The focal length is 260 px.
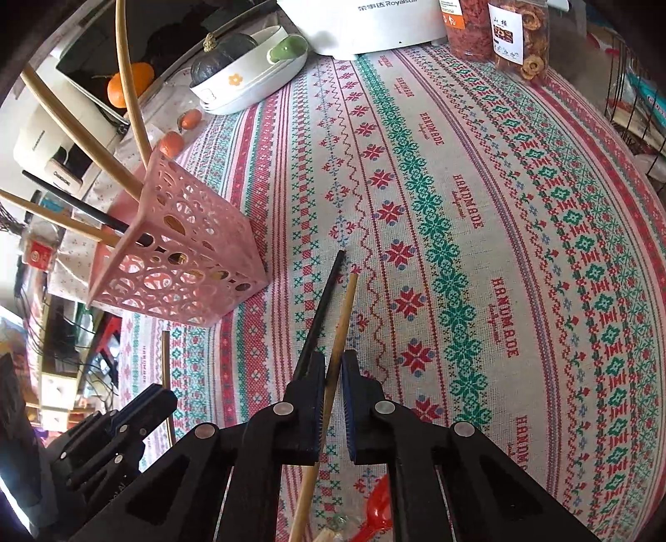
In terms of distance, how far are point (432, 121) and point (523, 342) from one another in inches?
6.50

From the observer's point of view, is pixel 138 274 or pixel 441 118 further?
pixel 441 118

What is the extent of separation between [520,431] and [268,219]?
0.689 feet

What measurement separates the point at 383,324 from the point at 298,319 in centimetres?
5.2

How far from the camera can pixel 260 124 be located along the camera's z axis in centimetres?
23.5

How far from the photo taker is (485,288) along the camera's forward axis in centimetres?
11.4

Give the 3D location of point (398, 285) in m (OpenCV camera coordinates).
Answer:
(0.034, -0.004, 0.134)

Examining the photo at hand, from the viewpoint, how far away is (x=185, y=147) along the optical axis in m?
0.302

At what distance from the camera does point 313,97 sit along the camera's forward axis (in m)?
0.216

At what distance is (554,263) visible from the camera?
100 mm

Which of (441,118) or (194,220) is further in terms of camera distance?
(441,118)

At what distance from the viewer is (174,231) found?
96 mm

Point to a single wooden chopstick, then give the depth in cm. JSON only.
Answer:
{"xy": [344, 321], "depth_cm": 13.0}

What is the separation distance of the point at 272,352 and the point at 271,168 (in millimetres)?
155

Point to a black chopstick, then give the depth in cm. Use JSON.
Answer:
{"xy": [323, 309], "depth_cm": 14.5}

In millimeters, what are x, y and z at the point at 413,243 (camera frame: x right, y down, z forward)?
(44, -28, 137)

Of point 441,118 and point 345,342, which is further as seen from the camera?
point 441,118

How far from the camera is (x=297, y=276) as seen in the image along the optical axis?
0.524 feet

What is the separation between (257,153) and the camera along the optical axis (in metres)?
0.218
